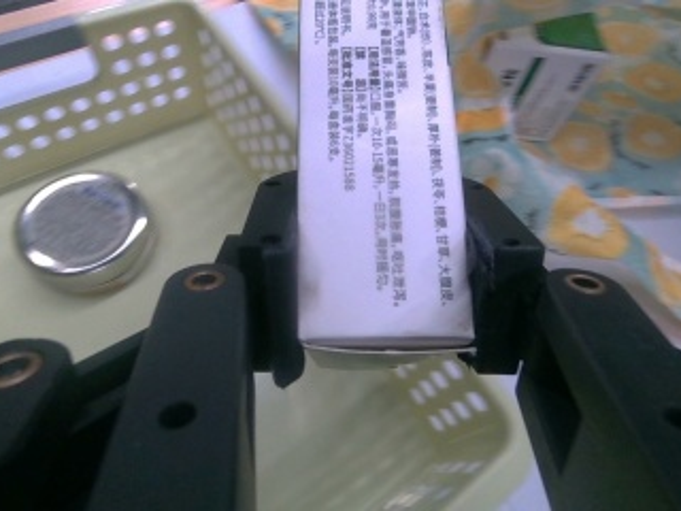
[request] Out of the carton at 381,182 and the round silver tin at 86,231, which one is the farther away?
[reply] the round silver tin
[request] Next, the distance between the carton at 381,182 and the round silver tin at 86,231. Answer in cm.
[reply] 22.5 centimetres
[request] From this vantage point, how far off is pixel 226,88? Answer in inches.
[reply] 10.7 inches
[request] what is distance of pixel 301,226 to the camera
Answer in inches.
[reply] 2.9 inches
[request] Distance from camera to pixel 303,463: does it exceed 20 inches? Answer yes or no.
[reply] no
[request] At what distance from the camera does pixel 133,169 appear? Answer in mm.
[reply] 295 millimetres
